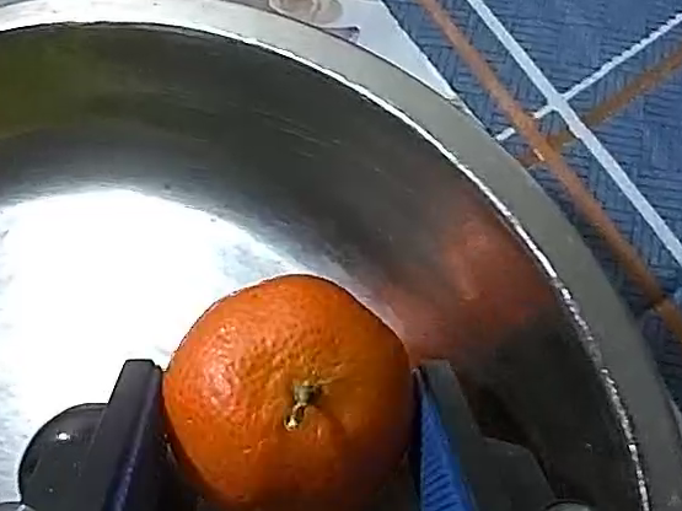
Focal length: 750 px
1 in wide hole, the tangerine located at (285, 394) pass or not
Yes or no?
No
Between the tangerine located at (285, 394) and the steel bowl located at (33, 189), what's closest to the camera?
The tangerine
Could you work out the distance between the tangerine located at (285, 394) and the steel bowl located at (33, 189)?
3.6 in
